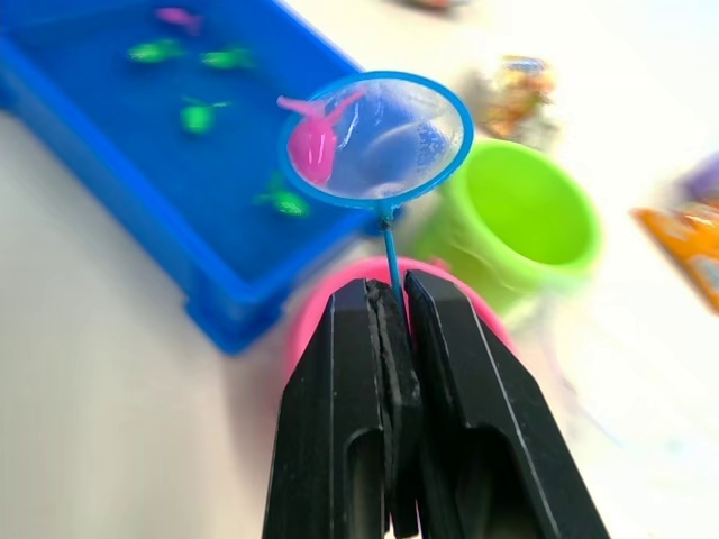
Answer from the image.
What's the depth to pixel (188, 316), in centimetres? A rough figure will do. 28
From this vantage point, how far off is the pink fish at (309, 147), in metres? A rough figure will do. 0.18
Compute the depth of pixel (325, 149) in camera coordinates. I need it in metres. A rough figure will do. 0.18
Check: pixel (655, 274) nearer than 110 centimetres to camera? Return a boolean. True
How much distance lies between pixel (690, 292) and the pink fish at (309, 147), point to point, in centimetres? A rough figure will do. 49
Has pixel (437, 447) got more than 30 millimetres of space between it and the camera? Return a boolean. True
